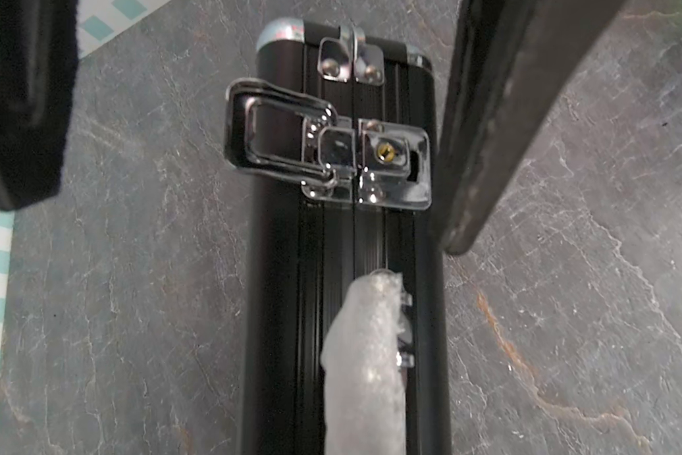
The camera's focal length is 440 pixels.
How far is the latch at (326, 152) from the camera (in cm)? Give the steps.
Physical size ≈ 2.7 cm
Edge pixels: (313, 198), (338, 115)
Apparent size = √((338 - 313)² + (198 - 115)²) = 87 px
Depth = focal length · physical size / apparent size = 440 · 2.7 / 87 = 13.7 cm
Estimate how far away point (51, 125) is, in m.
0.083
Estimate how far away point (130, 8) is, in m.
0.568
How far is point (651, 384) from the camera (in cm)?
24.6
